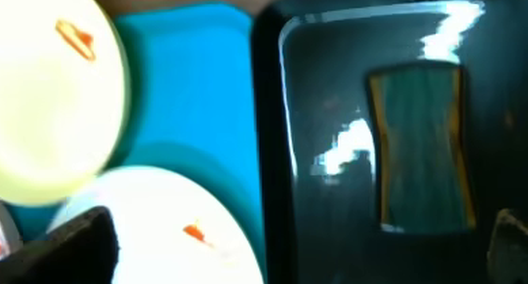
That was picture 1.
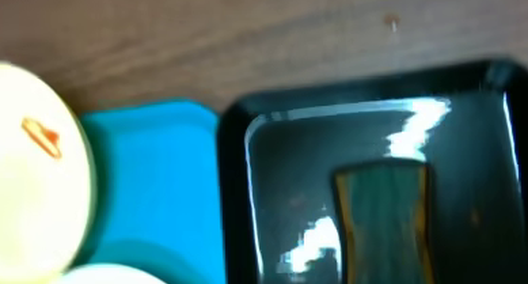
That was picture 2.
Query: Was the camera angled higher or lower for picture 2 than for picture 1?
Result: higher
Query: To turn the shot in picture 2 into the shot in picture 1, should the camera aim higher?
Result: no
